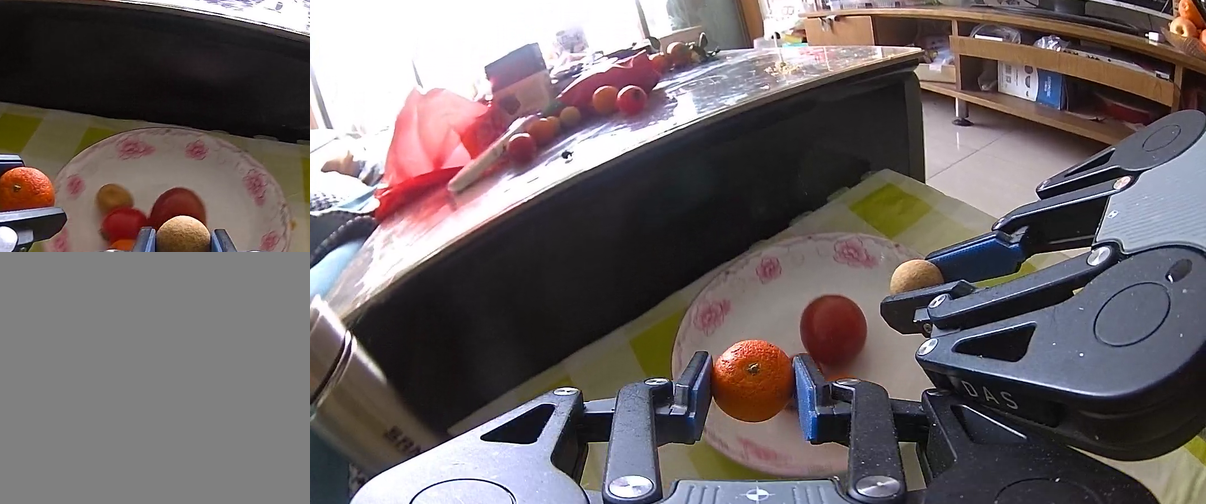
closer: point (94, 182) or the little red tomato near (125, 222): the little red tomato near (125, 222)
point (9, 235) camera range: 119 millimetres
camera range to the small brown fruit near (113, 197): 254 millimetres
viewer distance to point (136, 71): 335 millimetres
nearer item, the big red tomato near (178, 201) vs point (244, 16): the big red tomato near (178, 201)
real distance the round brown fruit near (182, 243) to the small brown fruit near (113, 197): 132 millimetres
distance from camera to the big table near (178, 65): 323 millimetres
